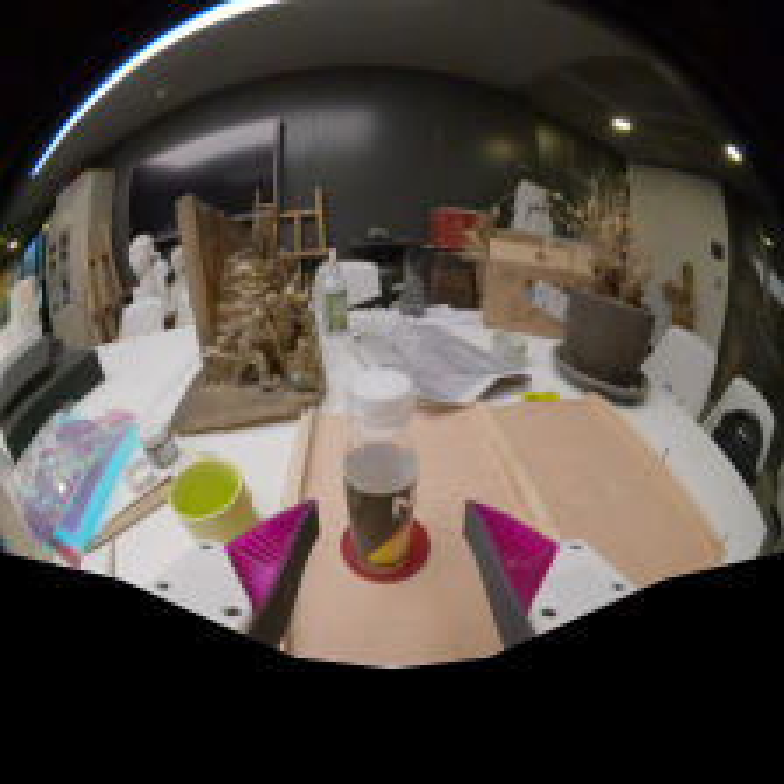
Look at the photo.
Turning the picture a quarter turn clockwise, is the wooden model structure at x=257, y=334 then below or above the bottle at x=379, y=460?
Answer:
above
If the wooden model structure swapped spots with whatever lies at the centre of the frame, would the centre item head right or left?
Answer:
left
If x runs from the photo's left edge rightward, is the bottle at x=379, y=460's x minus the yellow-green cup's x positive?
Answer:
yes
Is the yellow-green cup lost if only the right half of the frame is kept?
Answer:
yes
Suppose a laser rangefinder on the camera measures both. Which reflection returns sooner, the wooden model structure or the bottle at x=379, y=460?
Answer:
the bottle
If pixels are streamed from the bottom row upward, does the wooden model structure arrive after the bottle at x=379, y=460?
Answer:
yes
